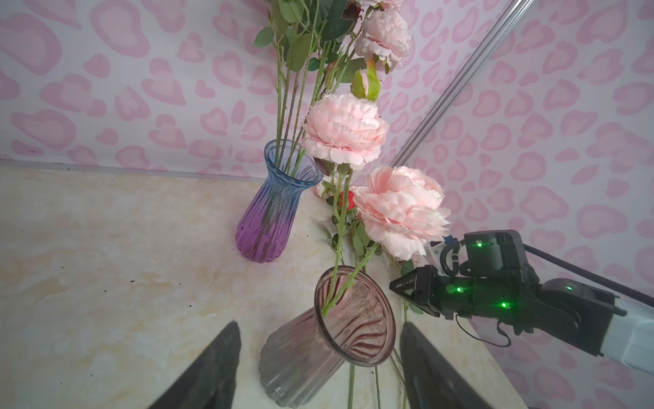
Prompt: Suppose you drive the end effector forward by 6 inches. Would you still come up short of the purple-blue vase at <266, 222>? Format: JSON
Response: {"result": true}

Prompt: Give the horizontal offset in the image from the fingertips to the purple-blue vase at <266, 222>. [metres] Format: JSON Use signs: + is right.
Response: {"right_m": -0.090}

